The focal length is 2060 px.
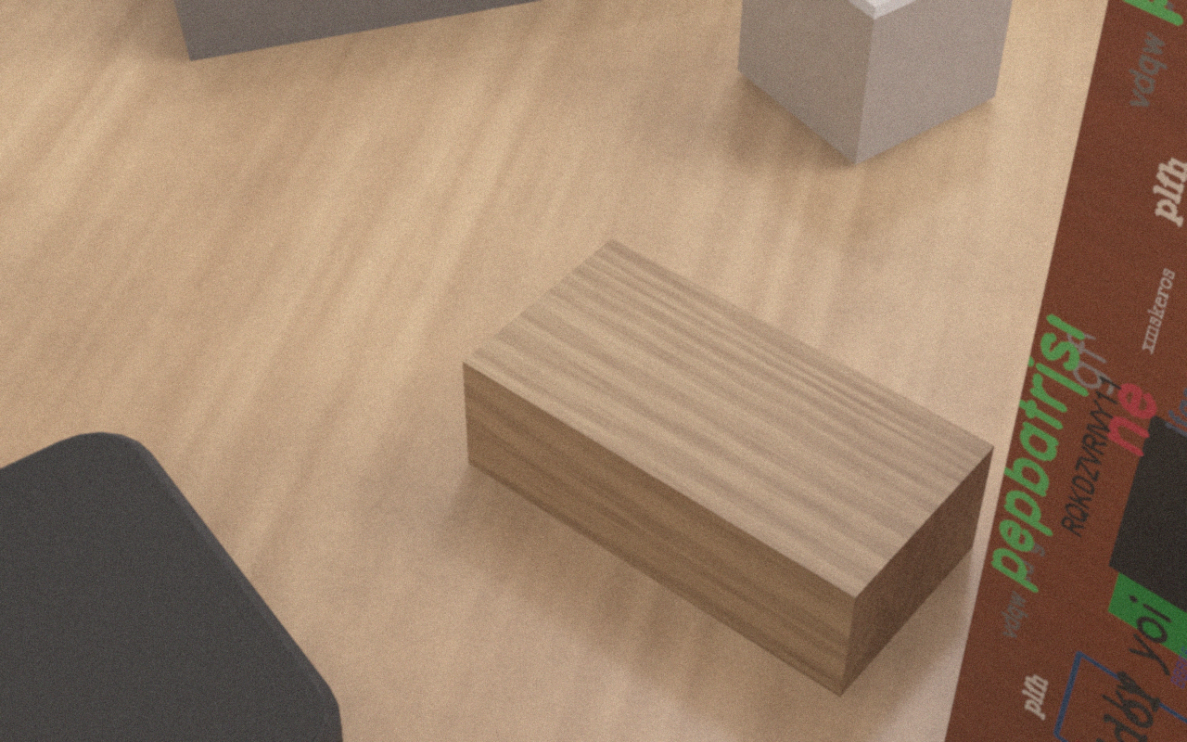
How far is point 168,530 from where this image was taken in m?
0.29

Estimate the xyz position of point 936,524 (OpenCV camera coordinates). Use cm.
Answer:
(4.6, 2.1, 27.6)

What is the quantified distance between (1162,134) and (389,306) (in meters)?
0.17

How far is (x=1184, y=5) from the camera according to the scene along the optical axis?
0.586 ft

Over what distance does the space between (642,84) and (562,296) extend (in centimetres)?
8.3

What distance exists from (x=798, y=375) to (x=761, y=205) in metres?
0.07

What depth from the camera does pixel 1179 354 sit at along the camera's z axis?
0.20m

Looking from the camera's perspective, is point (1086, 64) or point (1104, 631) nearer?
point (1104, 631)

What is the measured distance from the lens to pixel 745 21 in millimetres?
364

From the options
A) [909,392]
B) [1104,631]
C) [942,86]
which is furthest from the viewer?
[942,86]

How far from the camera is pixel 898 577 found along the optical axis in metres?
0.27

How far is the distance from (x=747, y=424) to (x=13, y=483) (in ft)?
0.34

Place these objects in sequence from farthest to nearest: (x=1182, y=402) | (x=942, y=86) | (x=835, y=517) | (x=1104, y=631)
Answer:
(x=942, y=86)
(x=835, y=517)
(x=1104, y=631)
(x=1182, y=402)

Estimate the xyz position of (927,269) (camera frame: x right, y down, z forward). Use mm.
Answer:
(55, -17, 337)

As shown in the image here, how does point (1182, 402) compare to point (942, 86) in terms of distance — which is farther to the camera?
point (942, 86)

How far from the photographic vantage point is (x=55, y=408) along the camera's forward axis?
31.4cm

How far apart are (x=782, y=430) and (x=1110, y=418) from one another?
0.07m

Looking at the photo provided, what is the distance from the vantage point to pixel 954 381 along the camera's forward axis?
12.57 inches

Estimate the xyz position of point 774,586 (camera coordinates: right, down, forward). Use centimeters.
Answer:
(2.4, 2.9, 27.2)

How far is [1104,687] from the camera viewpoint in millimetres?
238

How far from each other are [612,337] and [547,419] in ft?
0.06

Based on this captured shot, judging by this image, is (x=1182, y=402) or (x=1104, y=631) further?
(x=1104, y=631)

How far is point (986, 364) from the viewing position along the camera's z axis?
1.056ft
